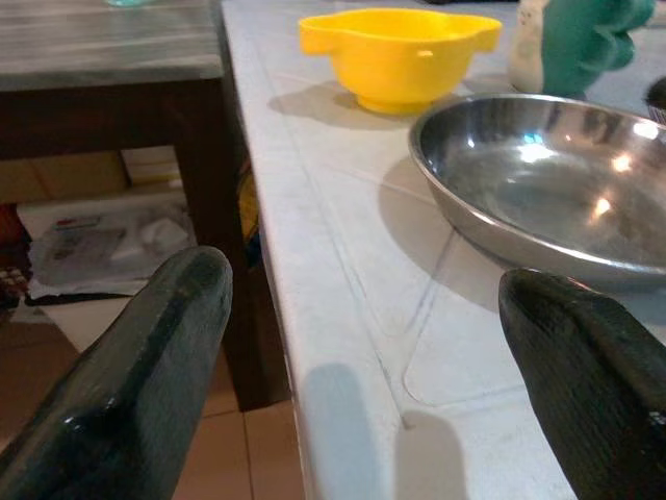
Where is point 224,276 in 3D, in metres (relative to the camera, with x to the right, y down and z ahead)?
(-0.025, 0.006, 0.094)

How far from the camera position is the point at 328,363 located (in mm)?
143

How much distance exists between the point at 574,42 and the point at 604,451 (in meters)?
0.32

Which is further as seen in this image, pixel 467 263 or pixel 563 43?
pixel 563 43

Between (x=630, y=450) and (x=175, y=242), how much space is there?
900mm

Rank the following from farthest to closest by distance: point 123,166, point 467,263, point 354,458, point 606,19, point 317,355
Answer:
point 123,166 > point 606,19 > point 467,263 > point 317,355 > point 354,458

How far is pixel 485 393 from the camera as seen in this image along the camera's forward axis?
0.439 ft

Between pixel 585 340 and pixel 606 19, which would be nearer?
pixel 585 340

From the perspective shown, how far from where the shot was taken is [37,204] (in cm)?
91.9

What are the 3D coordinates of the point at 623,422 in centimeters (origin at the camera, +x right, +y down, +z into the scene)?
(4.1, 2.5, 6.1)

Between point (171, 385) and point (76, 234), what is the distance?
0.97m

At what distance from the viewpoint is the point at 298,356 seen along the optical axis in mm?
149

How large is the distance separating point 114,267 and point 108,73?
531mm

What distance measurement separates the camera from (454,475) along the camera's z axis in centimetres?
11.5

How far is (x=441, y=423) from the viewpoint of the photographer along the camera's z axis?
126 mm

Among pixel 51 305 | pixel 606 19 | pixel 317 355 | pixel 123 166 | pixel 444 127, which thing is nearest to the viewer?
pixel 317 355

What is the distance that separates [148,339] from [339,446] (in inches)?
3.08

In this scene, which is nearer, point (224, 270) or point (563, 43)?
point (224, 270)

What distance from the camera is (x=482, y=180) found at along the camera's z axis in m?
0.23

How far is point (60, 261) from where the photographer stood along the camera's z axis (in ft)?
2.73

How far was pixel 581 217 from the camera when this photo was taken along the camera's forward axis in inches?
8.43

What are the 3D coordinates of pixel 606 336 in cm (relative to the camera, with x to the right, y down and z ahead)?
(4.3, 1.4, 6.7)

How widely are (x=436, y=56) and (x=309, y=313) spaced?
0.624 ft
